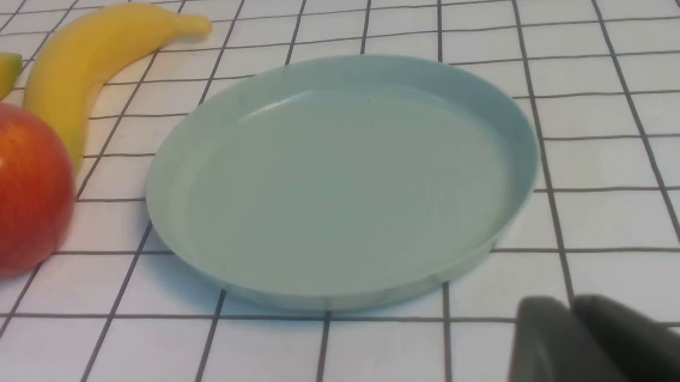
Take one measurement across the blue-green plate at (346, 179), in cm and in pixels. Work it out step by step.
Physical size ≈ 18.6 cm
Edge pixels: (146, 191), (537, 175)
Size in the image = √((537 - 146)² + (191 - 175)²) = 391 px
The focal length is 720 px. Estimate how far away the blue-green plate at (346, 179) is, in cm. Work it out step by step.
Distance = focal length · physical size / size in the image = 720 · 18.6 / 391 = 34.3 cm
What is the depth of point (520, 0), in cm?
49.7
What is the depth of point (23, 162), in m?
0.318
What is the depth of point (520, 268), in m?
0.311
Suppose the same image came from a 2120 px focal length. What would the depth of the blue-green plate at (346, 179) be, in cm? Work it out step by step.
Distance = focal length · physical size / size in the image = 2120 · 18.6 / 391 = 100.8 cm
